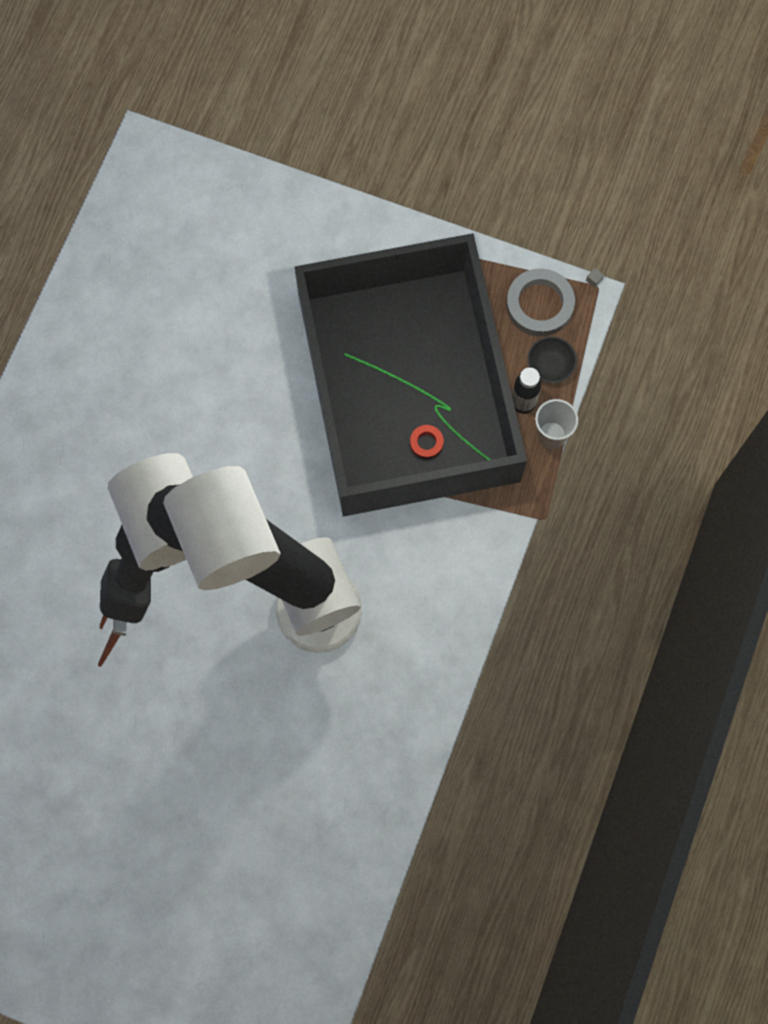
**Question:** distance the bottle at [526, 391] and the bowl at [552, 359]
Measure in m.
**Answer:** 0.14 m

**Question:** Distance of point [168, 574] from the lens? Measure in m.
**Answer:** 2.57 m

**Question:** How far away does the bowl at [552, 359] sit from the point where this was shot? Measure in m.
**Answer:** 2.66 m

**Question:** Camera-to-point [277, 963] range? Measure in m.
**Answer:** 2.41 m

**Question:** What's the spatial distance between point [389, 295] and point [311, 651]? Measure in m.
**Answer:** 0.63 m

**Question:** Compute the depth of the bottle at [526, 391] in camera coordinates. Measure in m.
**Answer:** 2.54 m

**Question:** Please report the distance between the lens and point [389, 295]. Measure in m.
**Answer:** 2.69 m

